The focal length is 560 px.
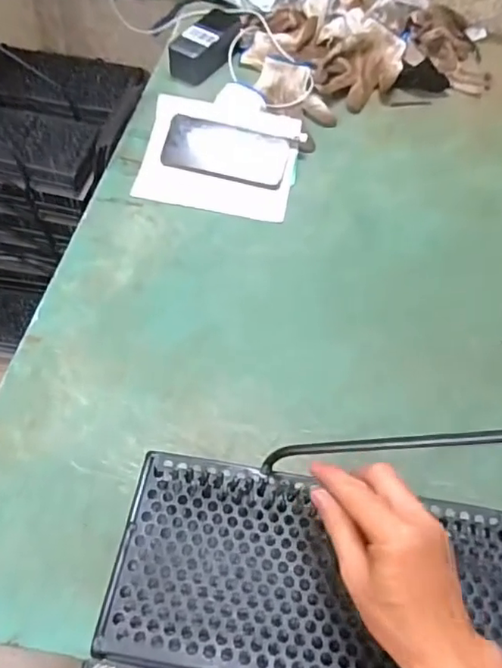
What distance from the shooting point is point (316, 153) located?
0.795m

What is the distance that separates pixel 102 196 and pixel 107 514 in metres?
0.407

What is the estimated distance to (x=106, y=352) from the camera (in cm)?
58.0

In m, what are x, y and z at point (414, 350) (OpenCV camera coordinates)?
(0.177, 0.018, 0.606)

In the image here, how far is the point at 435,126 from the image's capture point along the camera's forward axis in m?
0.820

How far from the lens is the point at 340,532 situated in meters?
0.360

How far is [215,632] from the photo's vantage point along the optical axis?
0.376 m

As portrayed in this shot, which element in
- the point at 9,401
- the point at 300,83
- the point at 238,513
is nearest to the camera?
the point at 238,513

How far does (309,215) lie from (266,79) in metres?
0.273

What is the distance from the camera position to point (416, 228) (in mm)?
719

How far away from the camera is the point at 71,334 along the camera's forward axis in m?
0.586

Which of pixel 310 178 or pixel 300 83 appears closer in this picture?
pixel 310 178

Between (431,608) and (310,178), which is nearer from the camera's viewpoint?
(431,608)

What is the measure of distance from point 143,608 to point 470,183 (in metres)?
0.666

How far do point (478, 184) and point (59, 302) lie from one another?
22.46 inches

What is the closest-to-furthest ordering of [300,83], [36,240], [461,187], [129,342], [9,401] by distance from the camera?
1. [9,401]
2. [129,342]
3. [461,187]
4. [300,83]
5. [36,240]

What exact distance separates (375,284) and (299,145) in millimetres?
254

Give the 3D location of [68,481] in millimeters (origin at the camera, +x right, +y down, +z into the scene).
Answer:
(-160, 129, 489)

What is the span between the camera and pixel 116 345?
1.924 feet

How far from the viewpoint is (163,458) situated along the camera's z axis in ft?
1.462

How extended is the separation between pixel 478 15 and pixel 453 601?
1.050m

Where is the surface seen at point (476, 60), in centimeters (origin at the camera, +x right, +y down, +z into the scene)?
(38.3, -46.6, 94.9)

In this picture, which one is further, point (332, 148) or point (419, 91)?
point (419, 91)
